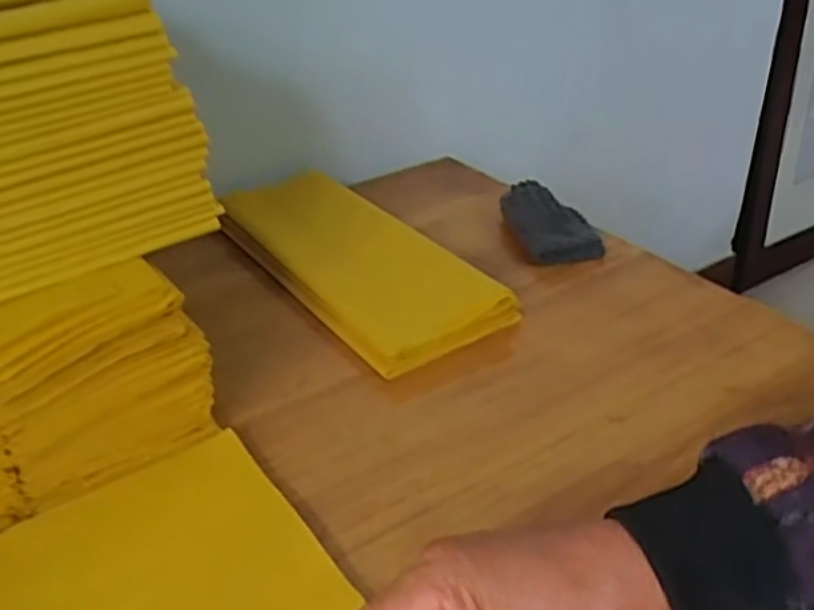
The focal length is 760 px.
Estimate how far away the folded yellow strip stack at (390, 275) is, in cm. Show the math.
Opposite edges: (227, 195), (464, 344)
Real size: about 24.7 cm
Size in pixels = sqrt((464 - 227)^2 + (344 - 195)^2) = 280 px
Distance = focal length * real size / size in pixels = 760 * 24.7 / 280 = 67.0 cm
